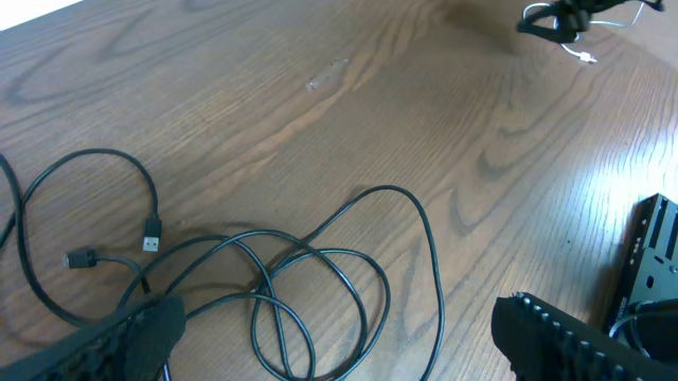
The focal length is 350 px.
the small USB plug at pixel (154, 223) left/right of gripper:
Left
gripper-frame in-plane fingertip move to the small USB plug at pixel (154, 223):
Left: 17.6 cm and down: 9.7 cm
